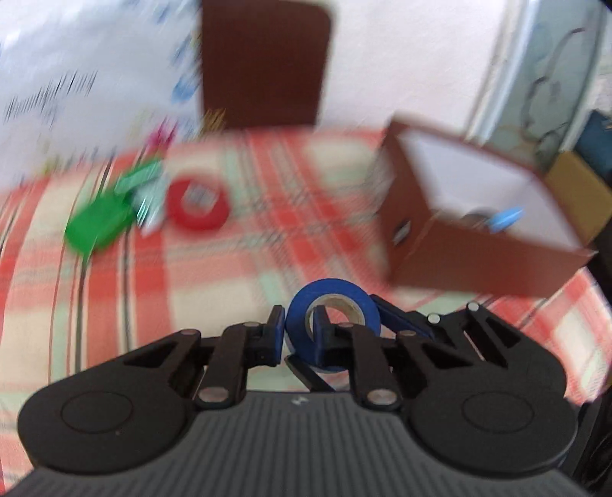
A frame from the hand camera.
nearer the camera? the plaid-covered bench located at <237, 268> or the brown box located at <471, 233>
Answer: The brown box sits closer.
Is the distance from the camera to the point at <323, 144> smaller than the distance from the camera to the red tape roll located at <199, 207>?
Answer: nope
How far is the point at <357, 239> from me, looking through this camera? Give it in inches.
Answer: It's 12.1in away.
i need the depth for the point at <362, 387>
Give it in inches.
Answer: Roughly 2.5in.
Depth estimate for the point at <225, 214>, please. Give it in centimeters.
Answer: The depth is 28.8cm.
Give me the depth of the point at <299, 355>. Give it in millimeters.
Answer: Approximately 131mm.
